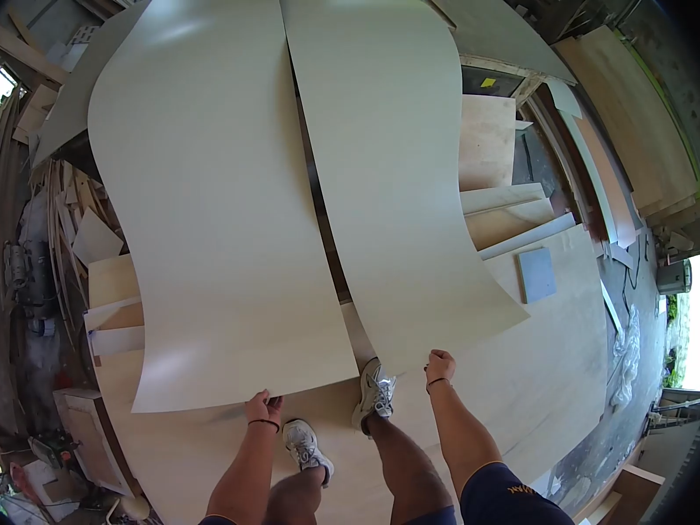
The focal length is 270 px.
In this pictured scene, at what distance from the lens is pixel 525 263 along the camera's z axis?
0.92m

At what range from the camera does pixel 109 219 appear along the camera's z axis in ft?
3.56

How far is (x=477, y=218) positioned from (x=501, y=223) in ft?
0.41

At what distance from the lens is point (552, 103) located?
56.90 inches

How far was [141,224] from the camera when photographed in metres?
0.68

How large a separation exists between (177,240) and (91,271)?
0.84 metres

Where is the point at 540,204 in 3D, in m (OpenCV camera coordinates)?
(1.005, -0.296, 1.138)

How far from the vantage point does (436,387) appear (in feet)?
1.68

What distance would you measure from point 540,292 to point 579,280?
1.095 feet

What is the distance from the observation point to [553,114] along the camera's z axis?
146.3 centimetres

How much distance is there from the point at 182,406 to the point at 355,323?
0.56 meters

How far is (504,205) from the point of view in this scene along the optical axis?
1.14m

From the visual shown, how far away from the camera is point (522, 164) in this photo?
1.55m

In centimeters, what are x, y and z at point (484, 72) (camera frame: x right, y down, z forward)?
(61.5, -83.2, 86.5)

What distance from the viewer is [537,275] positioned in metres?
0.93

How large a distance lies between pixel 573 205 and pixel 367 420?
2.04 metres

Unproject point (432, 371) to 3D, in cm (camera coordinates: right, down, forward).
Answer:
(19.1, 24.8, 56.2)

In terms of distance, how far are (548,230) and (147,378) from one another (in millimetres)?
1671
